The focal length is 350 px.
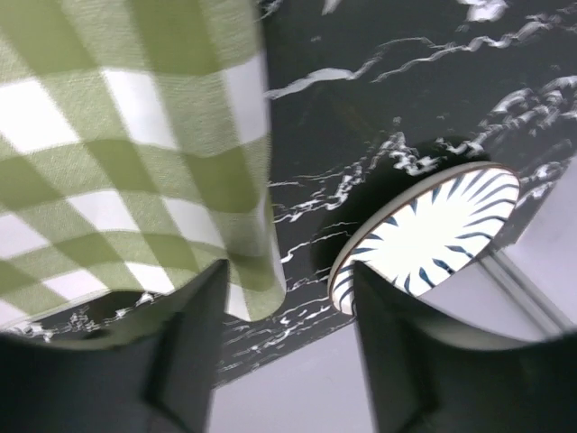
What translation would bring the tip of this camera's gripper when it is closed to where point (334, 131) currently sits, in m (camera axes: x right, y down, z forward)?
(0.026, -0.071, 0.054)

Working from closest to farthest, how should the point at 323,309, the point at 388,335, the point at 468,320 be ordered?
the point at 388,335
the point at 323,309
the point at 468,320

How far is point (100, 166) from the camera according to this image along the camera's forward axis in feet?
0.486

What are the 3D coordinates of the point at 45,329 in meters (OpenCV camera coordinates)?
(-0.157, 0.070, 0.223)

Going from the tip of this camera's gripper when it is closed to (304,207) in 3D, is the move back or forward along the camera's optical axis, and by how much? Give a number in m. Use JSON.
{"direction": "forward", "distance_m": 0.093}

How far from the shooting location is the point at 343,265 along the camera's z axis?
0.305 meters

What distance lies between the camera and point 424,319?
0.084m

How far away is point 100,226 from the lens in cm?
17.3

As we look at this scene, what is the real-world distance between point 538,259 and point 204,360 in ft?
1.672

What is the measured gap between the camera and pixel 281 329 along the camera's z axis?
1.237 ft

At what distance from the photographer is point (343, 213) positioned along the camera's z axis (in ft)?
0.878

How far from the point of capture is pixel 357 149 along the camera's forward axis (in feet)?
0.729

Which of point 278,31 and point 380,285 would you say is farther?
point 278,31

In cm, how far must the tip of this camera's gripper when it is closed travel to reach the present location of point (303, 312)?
23.2

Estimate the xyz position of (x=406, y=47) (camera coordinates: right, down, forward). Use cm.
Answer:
(5.9, -9.0, 18.2)

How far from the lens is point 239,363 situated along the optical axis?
395 millimetres

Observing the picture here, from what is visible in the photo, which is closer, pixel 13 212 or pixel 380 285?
pixel 380 285

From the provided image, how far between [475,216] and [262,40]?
28.5 cm

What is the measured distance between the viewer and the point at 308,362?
466 millimetres

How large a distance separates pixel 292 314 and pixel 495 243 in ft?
0.961

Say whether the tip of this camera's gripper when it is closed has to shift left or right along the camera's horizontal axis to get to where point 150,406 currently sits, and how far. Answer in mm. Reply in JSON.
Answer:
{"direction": "left", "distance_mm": 26}

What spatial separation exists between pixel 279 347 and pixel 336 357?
3.97 inches

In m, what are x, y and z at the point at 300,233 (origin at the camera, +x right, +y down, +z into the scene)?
(0.006, 0.009, 0.263)

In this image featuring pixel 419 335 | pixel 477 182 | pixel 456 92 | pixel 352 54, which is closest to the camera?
pixel 419 335

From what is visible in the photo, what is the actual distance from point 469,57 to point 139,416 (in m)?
0.233

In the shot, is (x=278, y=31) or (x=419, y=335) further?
(x=278, y=31)

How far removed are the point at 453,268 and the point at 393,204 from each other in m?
0.195
